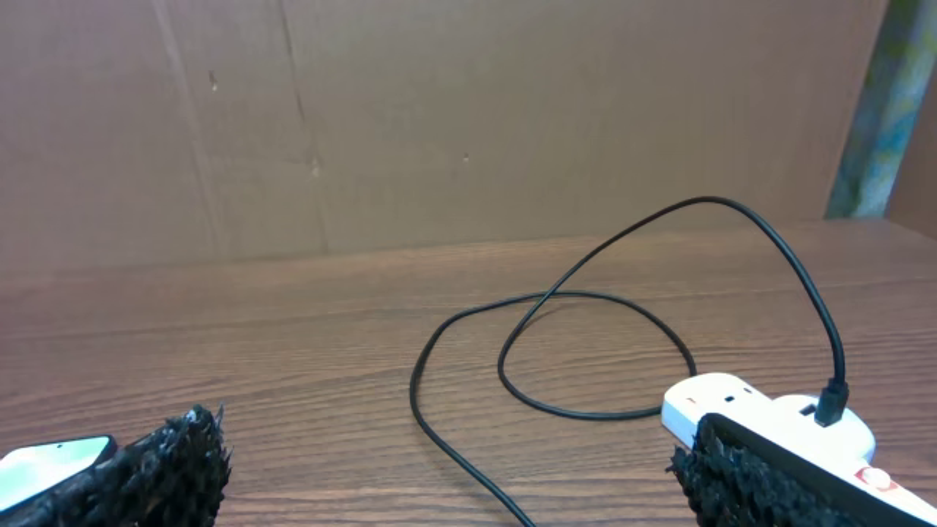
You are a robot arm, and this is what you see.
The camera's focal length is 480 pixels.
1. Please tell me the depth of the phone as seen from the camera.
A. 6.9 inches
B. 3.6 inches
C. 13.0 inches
C. 13.0 inches
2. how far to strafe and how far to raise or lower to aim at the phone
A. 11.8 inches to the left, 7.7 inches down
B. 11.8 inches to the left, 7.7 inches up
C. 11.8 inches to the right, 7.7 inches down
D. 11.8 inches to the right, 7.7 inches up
A. 11.8 inches to the left, 7.7 inches down
